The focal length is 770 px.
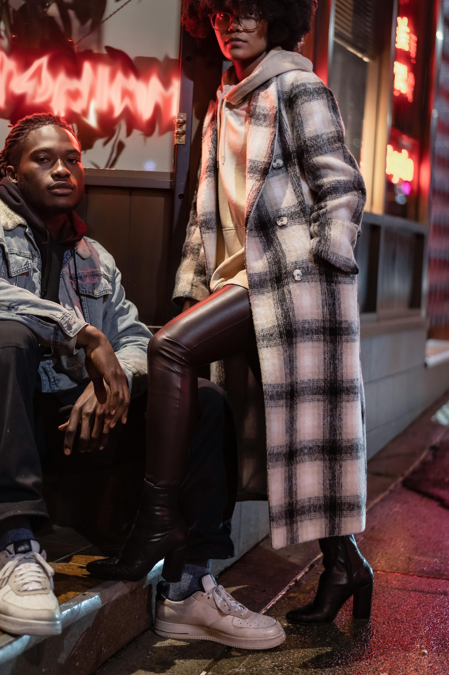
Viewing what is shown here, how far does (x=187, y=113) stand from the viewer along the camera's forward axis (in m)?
3.60

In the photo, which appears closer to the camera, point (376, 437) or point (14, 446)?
point (14, 446)

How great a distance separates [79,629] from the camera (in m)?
2.35

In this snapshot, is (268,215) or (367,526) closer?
(268,215)

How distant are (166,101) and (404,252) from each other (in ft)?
10.8

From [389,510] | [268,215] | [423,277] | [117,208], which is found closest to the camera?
[268,215]

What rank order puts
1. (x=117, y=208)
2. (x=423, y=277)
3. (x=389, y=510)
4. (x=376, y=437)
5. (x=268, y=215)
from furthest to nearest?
(x=423, y=277) → (x=376, y=437) → (x=389, y=510) → (x=117, y=208) → (x=268, y=215)

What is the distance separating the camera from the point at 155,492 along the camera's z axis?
2.60m

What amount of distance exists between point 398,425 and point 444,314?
10.1 ft

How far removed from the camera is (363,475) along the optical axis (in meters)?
2.89

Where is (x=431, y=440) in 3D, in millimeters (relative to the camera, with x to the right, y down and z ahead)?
(1630, 808, 6149)

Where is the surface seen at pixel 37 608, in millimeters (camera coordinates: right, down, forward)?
(-502, 727, 2071)

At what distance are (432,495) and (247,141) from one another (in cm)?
283

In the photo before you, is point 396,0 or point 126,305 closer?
point 126,305

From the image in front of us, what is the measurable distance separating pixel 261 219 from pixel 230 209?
219 mm

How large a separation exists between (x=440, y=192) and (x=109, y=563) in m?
6.69

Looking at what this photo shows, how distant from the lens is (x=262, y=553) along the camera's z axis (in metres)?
3.79

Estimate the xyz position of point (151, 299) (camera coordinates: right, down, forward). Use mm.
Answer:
(-349, -183, 3697)

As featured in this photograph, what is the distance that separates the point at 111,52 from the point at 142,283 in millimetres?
1124

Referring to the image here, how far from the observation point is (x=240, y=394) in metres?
3.25

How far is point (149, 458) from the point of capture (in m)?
2.62

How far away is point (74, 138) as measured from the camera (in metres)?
3.09

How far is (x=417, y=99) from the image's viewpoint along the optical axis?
6.55 meters
